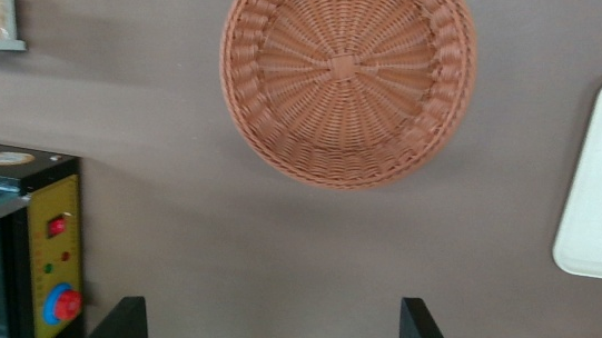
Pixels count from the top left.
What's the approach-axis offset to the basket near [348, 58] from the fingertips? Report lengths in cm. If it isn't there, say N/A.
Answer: 39.8 centimeters
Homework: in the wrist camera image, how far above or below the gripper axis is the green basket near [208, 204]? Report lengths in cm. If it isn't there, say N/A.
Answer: N/A
